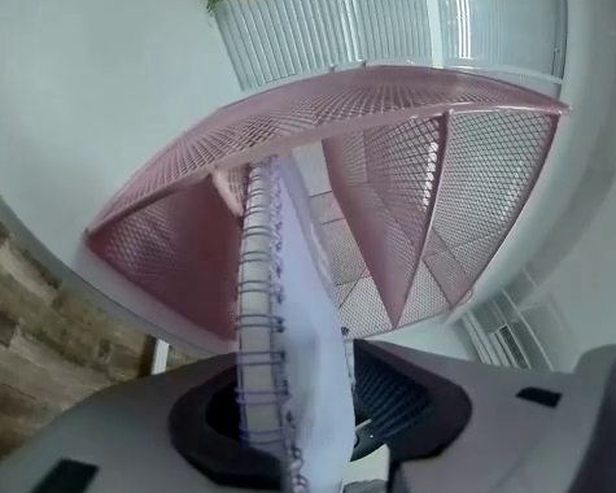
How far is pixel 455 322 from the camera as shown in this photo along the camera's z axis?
243.6 centimetres

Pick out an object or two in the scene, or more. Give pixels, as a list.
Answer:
- organizer [389, 169]
- notebook [287, 363]

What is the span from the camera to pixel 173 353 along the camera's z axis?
2.671ft

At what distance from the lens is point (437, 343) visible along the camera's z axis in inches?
91.66

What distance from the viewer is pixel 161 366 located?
2.328ft

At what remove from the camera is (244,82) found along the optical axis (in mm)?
425
